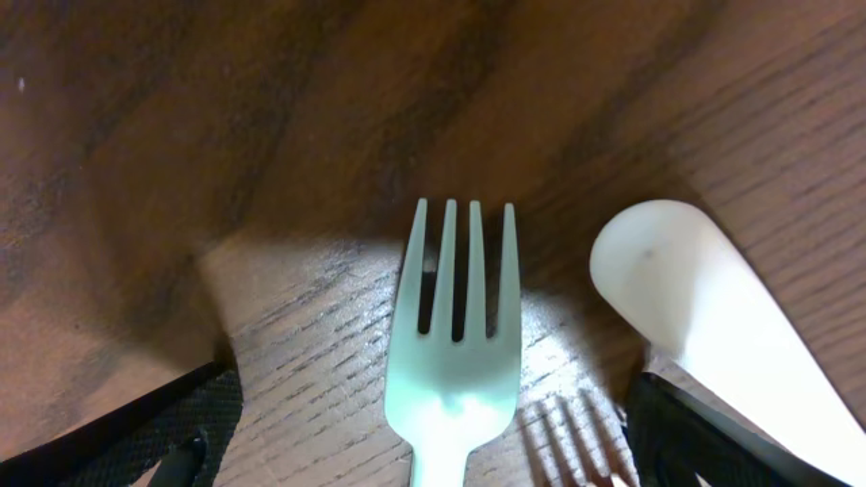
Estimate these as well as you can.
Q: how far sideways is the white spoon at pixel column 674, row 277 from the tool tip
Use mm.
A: Best guess: 44 millimeters to the right.
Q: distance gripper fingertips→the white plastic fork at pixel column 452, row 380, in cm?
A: About 1.8 centimeters straight-line.
